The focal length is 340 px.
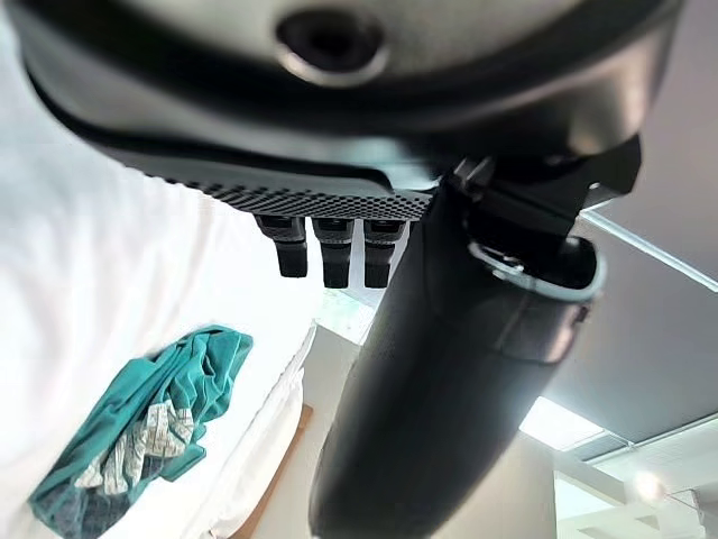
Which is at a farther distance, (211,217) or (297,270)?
(211,217)

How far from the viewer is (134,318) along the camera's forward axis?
30.5cm

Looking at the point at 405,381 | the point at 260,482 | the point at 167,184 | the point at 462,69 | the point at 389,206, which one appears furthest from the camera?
the point at 260,482

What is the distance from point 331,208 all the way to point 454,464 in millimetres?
66

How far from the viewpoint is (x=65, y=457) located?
0.30 meters

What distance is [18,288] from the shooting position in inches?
8.25

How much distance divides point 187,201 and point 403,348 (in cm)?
32.2

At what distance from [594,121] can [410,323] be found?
0.136 ft

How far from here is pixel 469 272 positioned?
0.183 feet

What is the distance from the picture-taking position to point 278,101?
0.05 metres

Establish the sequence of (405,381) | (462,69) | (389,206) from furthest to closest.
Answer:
(389,206) → (405,381) → (462,69)

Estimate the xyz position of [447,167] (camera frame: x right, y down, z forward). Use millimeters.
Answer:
(13, -20, 61)

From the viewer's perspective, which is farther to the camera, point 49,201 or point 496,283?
point 49,201

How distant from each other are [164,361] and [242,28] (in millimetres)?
398

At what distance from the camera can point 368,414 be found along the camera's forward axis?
6.9 cm

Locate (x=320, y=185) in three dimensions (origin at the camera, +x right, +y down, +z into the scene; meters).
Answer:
(-0.011, -0.020, 0.070)

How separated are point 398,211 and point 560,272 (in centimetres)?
4.9

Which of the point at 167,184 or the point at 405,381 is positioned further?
the point at 167,184

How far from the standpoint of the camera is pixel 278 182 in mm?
67

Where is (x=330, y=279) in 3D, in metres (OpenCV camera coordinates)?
(-0.026, -0.002, 0.197)

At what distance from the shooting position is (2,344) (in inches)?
8.11

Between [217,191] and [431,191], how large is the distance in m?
0.05

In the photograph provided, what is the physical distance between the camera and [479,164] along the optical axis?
59mm
